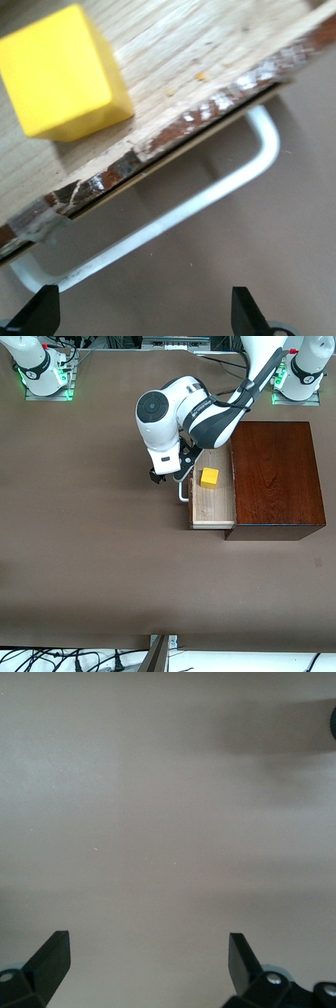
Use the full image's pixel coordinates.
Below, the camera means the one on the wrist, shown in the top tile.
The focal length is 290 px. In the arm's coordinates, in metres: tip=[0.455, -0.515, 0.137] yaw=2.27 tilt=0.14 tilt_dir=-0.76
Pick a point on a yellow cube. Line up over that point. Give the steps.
Yellow cube: pixel (60, 71)
Going straight down, the gripper lands at: (175, 229)
Error right in the image ≈ -0.036 m
Error up in the image ≈ 0.119 m
Image right, in the arm's axes = (cos(yaw), sin(yaw)) = (cos(2.27), sin(2.27)) = (-0.644, 0.765)
Image up, in the arm's axes = (-sin(yaw), cos(yaw)) = (-0.765, -0.644)
Move = error right × image right + error up × image up = -0.036 × (-0.644, 0.765) + 0.119 × (-0.765, -0.644) = (-0.068, -0.104) m
Goal = tip + move = (0.455, -0.515) + (-0.068, -0.104) = (0.387, -0.619) m
Distance to move = √((-0.068)² + (-0.104)²) = 0.124 m
Lined up to begin with (within 0.02 m)? 0.124 ≥ 0.02, so no
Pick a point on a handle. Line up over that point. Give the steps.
Handle: pixel (224, 186)
Going straight down, the gripper lands at: (175, 229)
Error right in the image ≈ 0.043 m
Error up in the image ≈ 0.060 m
Image right, in the arm's axes = (cos(yaw), sin(yaw)) = (cos(2.27), sin(2.27)) = (-0.644, 0.765)
Image up, in the arm's axes = (-sin(yaw), cos(yaw)) = (-0.765, -0.644)
Move = error right × image right + error up × image up = 0.043 × (-0.644, 0.765) + 0.060 × (-0.765, -0.644) = (-0.074, -0.006) m
Goal = tip + move = (0.455, -0.515) + (-0.074, -0.006) = (0.381, -0.521) m
Distance to move = √((-0.074)² + (-0.006)²) = 0.074 m
Lined up to begin with (within 0.02 m)? 0.074 ≥ 0.02, so no
